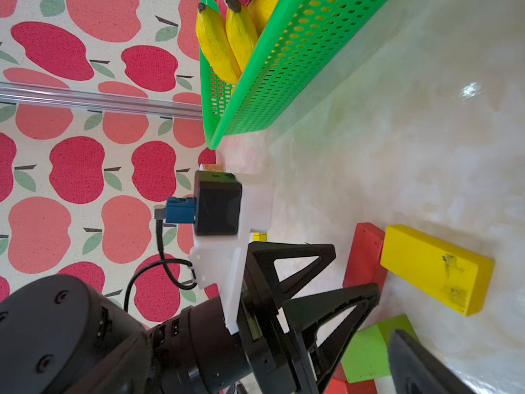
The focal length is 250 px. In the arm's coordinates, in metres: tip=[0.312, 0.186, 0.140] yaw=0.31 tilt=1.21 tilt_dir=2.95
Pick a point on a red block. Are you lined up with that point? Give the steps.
Red block: pixel (364, 269)
Spot straight below the gripper: (459, 301)
Gap right in the picture ≈ -0.071 m
Gap up in the picture ≈ 0.002 m
Picture right, in the arm's axes = (cos(yaw), sin(yaw)) = (cos(0.31), sin(0.31)) = (0.952, 0.305)
Picture up, in the arm's axes = (-sin(yaw), cos(yaw)) = (-0.305, 0.952)
Move = gap right * picture right + gap up * picture up = -0.071 * (0.952, 0.305) + 0.002 * (-0.305, 0.952) = (-0.068, -0.020) m
Target = tip + move = (0.312, 0.186) + (-0.068, -0.020) = (0.244, 0.166) m
Distance to move = sqrt((-0.068)^2 + (-0.020)^2) = 0.071 m
Lined up (within 0.02 m)? 0.071 >= 0.02, so no
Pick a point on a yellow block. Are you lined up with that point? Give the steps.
Yellow block: pixel (446, 271)
Spot straight below the gripper: (459, 301)
Gap right in the picture ≈ -0.007 m
Gap up in the picture ≈ 0.015 m
Picture right, in the arm's axes = (cos(yaw), sin(yaw)) = (cos(0.31), sin(0.31)) = (0.952, 0.305)
Picture up, in the arm's axes = (-sin(yaw), cos(yaw)) = (-0.305, 0.952)
Move = gap right * picture right + gap up * picture up = -0.007 * (0.952, 0.305) + 0.015 * (-0.305, 0.952) = (-0.011, 0.012) m
Target = tip + move = (0.312, 0.186) + (-0.011, 0.012) = (0.301, 0.198) m
Distance to move = sqrt((-0.011)^2 + 0.012^2) = 0.016 m
Lined up (within 0.02 m)? 0.016 < 0.02, so yes
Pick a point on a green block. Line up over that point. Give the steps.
Green block: pixel (364, 361)
Spot straight below the gripper: (459, 301)
Gap right in the picture ≈ -0.058 m
Gap up in the picture ≈ -0.059 m
Picture right, in the arm's axes = (cos(yaw), sin(yaw)) = (cos(0.31), sin(0.31)) = (0.952, 0.305)
Picture up, in the arm's axes = (-sin(yaw), cos(yaw)) = (-0.305, 0.952)
Move = gap right * picture right + gap up * picture up = -0.058 * (0.952, 0.305) + (-0.059) * (-0.305, 0.952) = (-0.037, -0.074) m
Target = tip + move = (0.312, 0.186) + (-0.037, -0.074) = (0.275, 0.112) m
Distance to move = sqrt((-0.037)^2 + (-0.074)^2) = 0.083 m
Lined up to begin with (within 0.02 m)? 0.083 >= 0.02, so no
